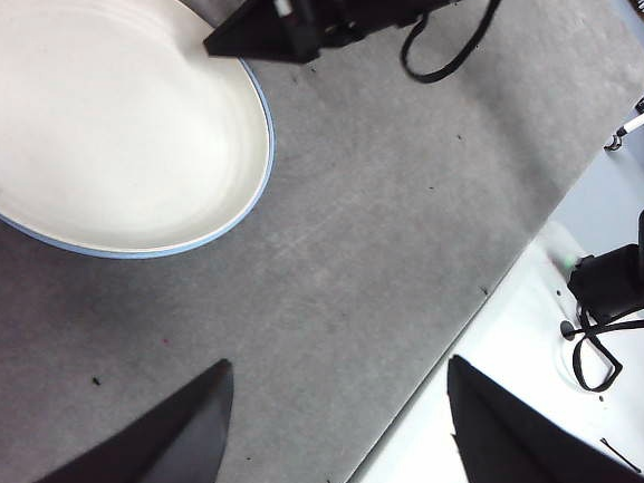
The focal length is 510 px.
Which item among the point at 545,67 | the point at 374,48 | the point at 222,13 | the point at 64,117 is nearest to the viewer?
the point at 64,117

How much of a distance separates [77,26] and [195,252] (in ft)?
0.521

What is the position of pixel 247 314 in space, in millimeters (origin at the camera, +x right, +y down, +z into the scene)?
(-50, 49, 341)

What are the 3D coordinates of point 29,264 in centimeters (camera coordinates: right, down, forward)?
(-16.2, 1.3, 29.0)

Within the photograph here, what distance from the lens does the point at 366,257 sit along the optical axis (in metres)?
0.404

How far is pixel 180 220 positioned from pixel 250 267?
0.200ft

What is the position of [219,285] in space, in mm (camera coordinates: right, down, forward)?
(-68, 29, 340)

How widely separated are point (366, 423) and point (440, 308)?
120 mm

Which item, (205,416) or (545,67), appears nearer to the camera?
(205,416)

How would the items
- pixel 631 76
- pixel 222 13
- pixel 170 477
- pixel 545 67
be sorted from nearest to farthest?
1. pixel 170 477
2. pixel 222 13
3. pixel 545 67
4. pixel 631 76

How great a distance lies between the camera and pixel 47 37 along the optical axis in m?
0.317

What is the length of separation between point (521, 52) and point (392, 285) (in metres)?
0.395

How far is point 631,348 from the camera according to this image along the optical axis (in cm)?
52.5

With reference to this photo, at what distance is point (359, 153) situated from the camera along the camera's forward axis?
437mm

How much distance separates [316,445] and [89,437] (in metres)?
0.136

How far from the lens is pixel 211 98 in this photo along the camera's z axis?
14.26 inches

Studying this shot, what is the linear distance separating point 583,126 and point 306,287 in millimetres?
470

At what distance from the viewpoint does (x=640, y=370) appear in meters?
0.519

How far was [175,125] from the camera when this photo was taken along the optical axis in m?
0.346

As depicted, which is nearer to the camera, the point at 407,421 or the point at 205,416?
the point at 205,416

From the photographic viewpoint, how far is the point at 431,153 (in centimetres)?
48.3

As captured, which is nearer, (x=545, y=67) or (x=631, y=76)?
(x=545, y=67)

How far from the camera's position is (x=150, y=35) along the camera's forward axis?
0.349 meters
